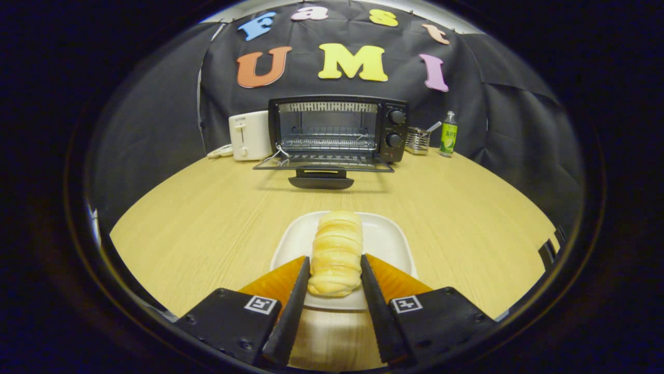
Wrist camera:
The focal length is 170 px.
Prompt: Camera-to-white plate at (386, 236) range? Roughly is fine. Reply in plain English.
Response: From the viewpoint of this photo, the white plate at (386, 236) is 180mm away.

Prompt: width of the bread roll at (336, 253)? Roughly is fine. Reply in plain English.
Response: Width-wise, the bread roll at (336, 253) comes in at 40mm.

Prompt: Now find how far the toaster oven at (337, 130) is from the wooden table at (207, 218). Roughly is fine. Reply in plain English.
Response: As the crow flies, the wooden table at (207, 218) to the toaster oven at (337, 130) is 477mm.

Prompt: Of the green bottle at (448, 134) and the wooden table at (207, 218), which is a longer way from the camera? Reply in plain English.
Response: In this photo, of the green bottle at (448, 134) and the wooden table at (207, 218), the more distant one is the green bottle.

